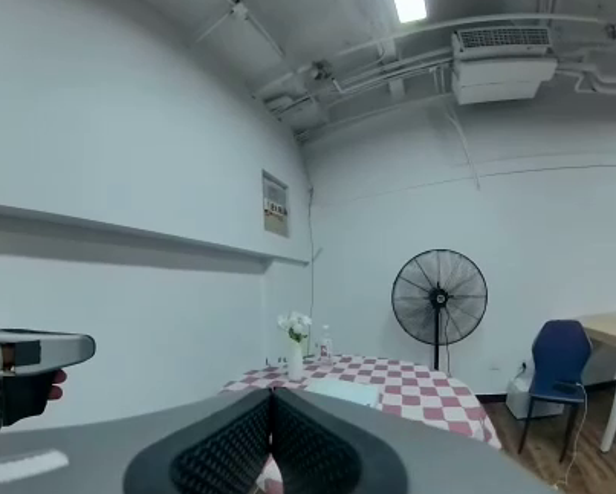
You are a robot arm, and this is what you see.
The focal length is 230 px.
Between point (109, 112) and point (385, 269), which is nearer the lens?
Point (109, 112) is closer.
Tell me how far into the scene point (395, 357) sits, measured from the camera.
I'd say 6.7 feet.
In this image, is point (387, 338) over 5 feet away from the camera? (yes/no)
Yes.
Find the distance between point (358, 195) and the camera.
The depth is 8.2 feet.
